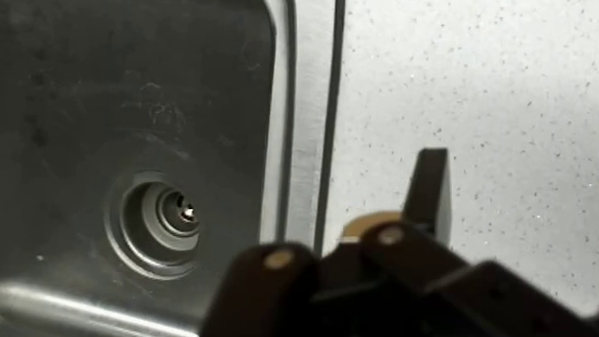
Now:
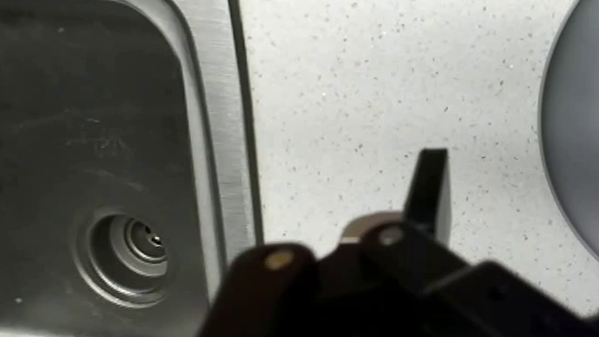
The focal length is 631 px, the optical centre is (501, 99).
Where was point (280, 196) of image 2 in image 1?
[350, 171]
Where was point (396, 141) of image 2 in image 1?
[475, 129]
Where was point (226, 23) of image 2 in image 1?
out of view
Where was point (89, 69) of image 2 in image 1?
[159, 34]
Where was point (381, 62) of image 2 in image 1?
[474, 51]
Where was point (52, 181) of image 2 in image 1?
[99, 140]
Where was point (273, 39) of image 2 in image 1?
[373, 17]
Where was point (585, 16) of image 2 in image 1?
out of view
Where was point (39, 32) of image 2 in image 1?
out of view
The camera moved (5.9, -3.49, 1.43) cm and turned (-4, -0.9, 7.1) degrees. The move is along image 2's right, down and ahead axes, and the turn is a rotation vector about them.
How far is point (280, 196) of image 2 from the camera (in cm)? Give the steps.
Match in image 1: (350, 171)
Lens distortion: small
Corrected for the turn = (350, 171) rotated by (4, 0.9, -7.1) degrees = (369, 144)
Parallax in x = 369 - 280 = 89 px
Pixels from centre = 369 - 501 = -132 px
Depth = (focal length * move right - pixels from centre * move ahead) / parallax = (631 * 5.9 - (-132) * 1.43) / 89 = (3722.9 - (-188.76)) / 89 = 3911.66 / 89 = 44.0 cm
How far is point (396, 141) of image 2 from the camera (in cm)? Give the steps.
Match in image 1: (475, 129)
Lens distortion: small
Corrected for the turn = (475, 129) rotated by (4, 0.9, -7.1) degrees = (486, 87)
Parallax in x = 486 - 396 = 90 px
Pixels from centre = 486 - 501 = -15 px
Depth = (focal length * move right - pixels from centre * move ahead) / parallax = (631 * 5.9 - (-15) * 1.43) / 90 = (3722.9 - (-21.45)) / 90 = 3744.35 / 90 = 41.6 cm
